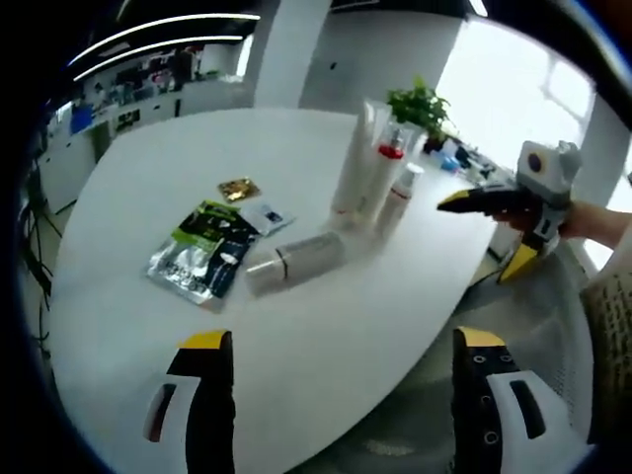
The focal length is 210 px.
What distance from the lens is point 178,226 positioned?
226mm

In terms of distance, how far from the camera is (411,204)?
1.454 feet

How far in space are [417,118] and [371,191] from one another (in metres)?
0.79

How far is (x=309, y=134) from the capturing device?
639mm

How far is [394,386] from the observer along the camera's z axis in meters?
0.16

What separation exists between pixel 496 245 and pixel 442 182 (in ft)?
5.70

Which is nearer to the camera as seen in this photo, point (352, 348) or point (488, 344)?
point (488, 344)

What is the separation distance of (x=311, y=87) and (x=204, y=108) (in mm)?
2529

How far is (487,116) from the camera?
1458mm

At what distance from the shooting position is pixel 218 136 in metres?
0.49

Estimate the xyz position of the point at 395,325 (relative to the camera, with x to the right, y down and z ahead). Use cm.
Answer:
(6.7, 9.3, 21.7)

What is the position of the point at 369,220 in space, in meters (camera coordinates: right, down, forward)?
(0.055, -0.036, 0.337)

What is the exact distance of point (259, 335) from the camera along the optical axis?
0.567 ft

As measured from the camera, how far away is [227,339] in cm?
9.1

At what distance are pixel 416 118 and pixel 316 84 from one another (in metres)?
2.62

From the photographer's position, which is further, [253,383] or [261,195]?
[261,195]

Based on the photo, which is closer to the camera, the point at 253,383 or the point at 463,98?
the point at 253,383

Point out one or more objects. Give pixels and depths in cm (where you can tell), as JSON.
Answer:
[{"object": "silver-green foil sachet pack", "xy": [202, 249], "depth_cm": 21.5}, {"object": "green potted plant", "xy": [420, 104], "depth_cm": 78.6}, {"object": "small gold sachet", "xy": [238, 187], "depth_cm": 32.7}, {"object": "round white table", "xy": [148, 297]}, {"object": "small white sachet", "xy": [265, 217], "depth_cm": 28.5}, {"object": "clear-grey cylindrical bottle", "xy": [295, 262]}]
